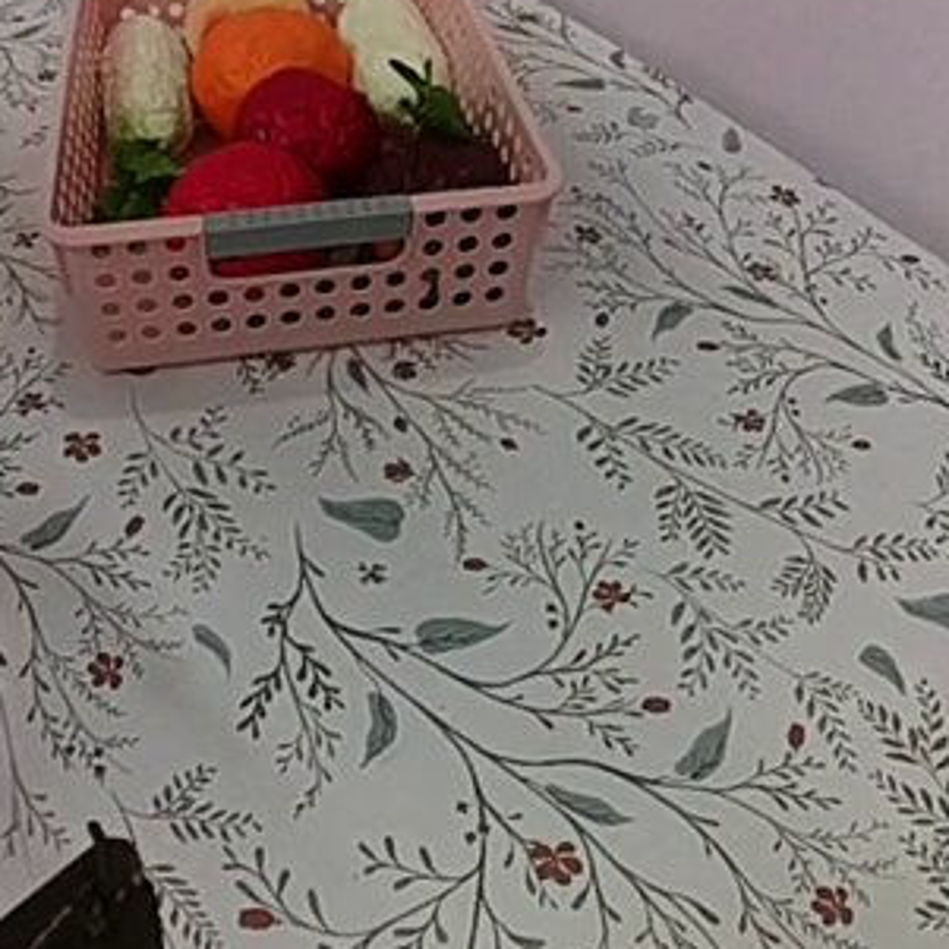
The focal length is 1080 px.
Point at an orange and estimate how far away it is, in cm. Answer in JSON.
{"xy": [253, 42], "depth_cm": 50.5}
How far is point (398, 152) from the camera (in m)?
0.453
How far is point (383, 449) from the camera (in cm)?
42.1
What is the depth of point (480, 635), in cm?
36.6
